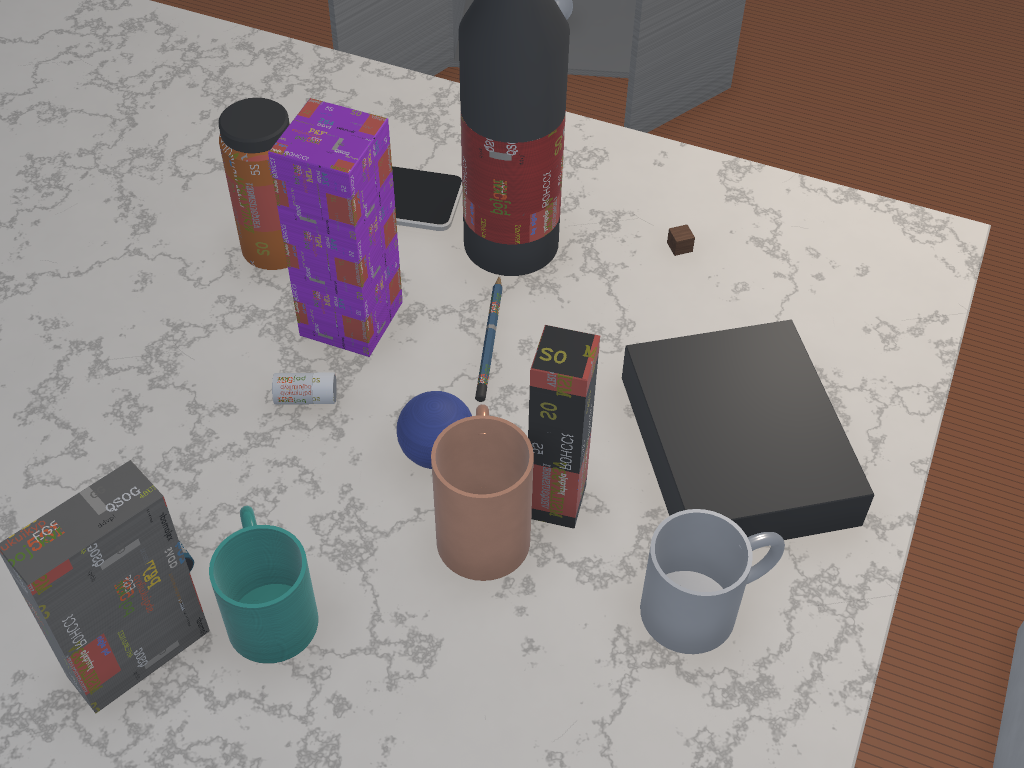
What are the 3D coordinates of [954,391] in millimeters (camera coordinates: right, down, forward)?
(656, 11, 1939)

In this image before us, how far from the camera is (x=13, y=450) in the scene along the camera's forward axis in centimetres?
105.3

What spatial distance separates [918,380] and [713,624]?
0.331 m

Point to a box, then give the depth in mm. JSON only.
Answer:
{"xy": [108, 584], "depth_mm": 831}

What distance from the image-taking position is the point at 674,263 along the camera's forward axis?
3.921 ft

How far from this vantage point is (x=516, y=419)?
1.078 metres

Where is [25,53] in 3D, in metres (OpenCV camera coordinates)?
(-0.515, -0.350, 1.383)

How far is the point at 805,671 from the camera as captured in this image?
0.936m

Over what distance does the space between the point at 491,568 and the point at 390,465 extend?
135 mm

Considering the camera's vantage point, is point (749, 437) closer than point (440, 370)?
Yes

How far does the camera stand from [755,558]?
3.267ft

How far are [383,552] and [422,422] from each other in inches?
4.07

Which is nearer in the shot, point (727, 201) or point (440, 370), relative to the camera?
point (440, 370)

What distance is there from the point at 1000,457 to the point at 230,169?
124.0cm

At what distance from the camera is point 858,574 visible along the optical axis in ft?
3.241

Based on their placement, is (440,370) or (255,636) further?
(440,370)

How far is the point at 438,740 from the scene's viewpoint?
900 mm

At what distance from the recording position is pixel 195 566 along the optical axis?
0.986 meters
